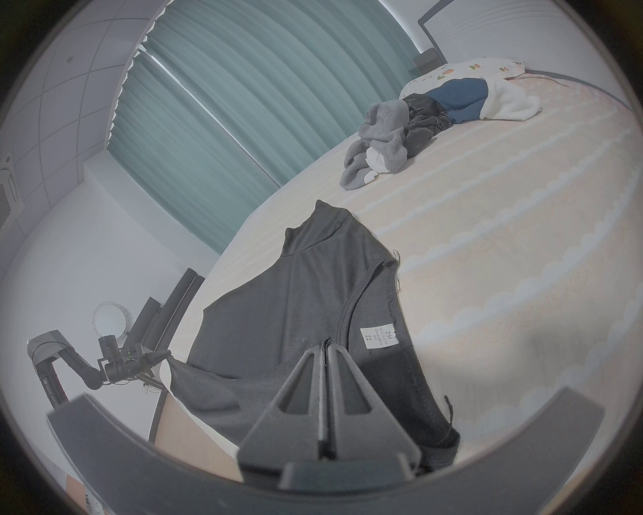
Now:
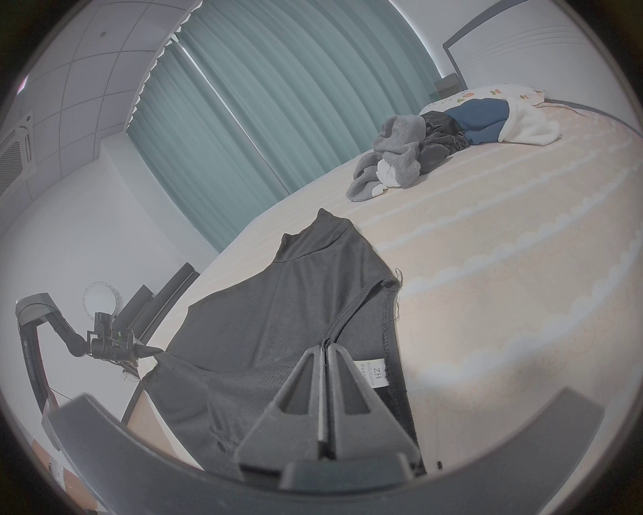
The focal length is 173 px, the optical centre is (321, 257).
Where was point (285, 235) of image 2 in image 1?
[288, 230]
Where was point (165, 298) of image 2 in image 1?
[174, 306]
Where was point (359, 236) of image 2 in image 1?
[358, 224]
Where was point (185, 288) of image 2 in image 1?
[192, 293]
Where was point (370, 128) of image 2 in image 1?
[354, 111]
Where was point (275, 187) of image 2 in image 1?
[265, 182]
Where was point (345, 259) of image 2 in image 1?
[349, 246]
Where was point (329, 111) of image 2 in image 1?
[310, 98]
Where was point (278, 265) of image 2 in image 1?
[286, 258]
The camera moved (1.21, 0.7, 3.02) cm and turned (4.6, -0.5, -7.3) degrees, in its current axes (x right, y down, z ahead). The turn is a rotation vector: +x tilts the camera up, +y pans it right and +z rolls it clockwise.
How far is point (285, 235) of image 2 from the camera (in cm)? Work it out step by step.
Same point in image 1: (288, 230)
Lens distortion: small
With the camera's turn undone = (288, 230) rotated by (-4.6, 0.5, 7.3) degrees = (293, 240)
Disparity in x = 293 - 285 = 8 px, too small to triangulate
Estimated depth ≈ 40.2 cm
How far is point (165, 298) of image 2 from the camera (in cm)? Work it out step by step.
Same point in image 1: (174, 306)
Lens distortion: too large to triangulate
Estimated depth ≈ 162.8 cm
